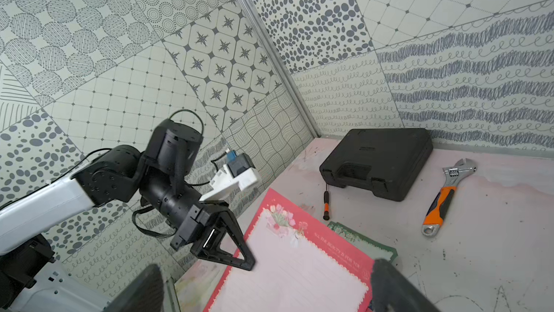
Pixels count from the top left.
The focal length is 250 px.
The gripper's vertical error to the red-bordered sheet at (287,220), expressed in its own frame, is 0.164 metres down.
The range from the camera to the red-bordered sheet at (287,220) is 0.342 metres.
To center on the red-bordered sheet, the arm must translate right.
